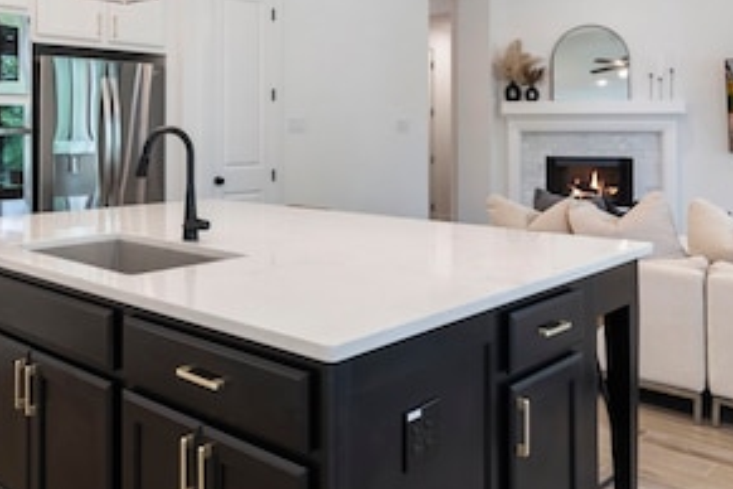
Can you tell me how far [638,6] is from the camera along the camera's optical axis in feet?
25.0

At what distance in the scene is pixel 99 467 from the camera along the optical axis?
185cm

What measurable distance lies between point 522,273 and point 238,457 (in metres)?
0.81

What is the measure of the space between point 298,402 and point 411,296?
381 millimetres

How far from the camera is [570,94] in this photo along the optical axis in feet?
25.7

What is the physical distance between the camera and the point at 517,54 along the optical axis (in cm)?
786

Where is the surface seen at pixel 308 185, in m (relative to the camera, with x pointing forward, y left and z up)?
(5.85, 0.46, 0.47)

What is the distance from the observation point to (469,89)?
8198 mm

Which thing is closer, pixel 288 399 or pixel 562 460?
pixel 288 399

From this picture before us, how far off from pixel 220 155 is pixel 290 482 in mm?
3867

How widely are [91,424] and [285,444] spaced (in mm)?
683

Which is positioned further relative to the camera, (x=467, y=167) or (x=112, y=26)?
(x=467, y=167)

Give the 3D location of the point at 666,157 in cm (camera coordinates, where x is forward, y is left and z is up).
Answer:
(755, -285, 87)

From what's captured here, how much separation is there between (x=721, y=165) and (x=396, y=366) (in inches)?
271

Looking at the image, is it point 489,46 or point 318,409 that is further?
point 489,46

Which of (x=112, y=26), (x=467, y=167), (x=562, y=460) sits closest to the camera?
(x=562, y=460)

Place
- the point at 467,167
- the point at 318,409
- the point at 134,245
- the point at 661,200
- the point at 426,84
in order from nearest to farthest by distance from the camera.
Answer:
the point at 318,409 < the point at 134,245 < the point at 661,200 < the point at 426,84 < the point at 467,167

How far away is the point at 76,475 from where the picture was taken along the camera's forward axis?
6.39ft

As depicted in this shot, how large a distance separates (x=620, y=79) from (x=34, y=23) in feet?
18.9

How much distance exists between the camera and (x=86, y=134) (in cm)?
423

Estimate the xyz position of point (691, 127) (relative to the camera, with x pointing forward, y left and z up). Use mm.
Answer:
(7589, -3110, 1165)

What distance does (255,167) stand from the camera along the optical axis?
17.3ft

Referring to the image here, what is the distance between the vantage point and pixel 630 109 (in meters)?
7.56
